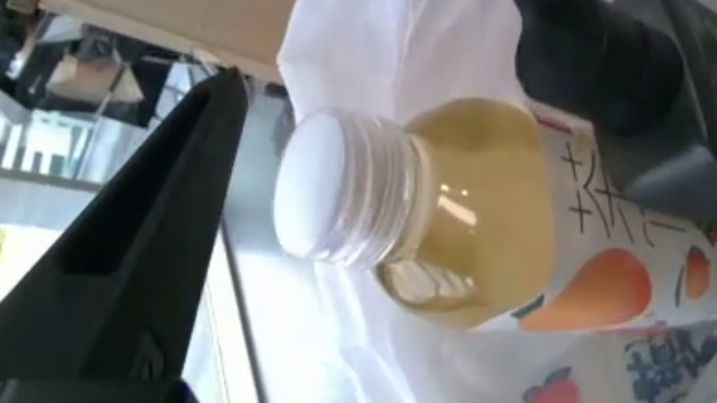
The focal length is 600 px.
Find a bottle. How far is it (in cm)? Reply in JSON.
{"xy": [462, 201], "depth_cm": 15.4}
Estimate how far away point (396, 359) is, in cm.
23.4
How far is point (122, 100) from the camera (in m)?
2.51
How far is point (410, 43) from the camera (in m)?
0.24
